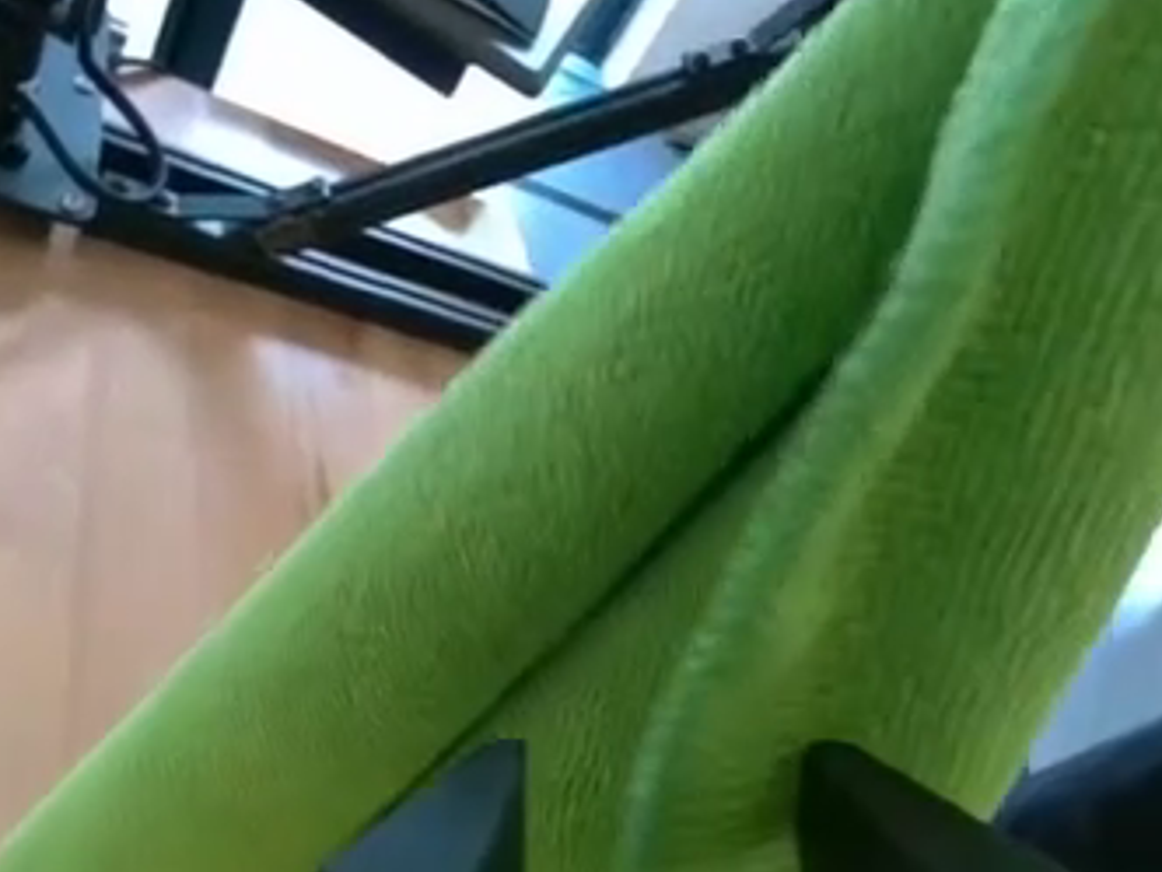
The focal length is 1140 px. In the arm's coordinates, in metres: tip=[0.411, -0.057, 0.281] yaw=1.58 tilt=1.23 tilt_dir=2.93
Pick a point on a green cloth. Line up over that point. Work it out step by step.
Green cloth: pixel (838, 513)
Spot straight below the gripper: (668, 792)
Gap right in the picture ≈ -0.001 m
Gap up in the picture ≈ 0.011 m
Picture right, in the arm's axes = (cos(yaw), sin(yaw)) = (cos(1.58), sin(1.58)) = (-0.009, 1.000)
Picture up, in the arm's axes = (-sin(yaw), cos(yaw)) = (-1.000, -0.009)
Move = gap right * picture right + gap up * picture up = -0.001 * (-0.009, 1.000) + 0.011 * (-1.000, -0.009) = (-0.011, -0.001) m
New position = tip + move = (0.411, -0.057) + (-0.011, -0.001) = (0.400, -0.058) m
Distance to move = sqrt((-0.011)^2 + (-0.001)^2) = 0.011 m
Lined up already (within 0.02 m)? 0.011 < 0.02, so yes
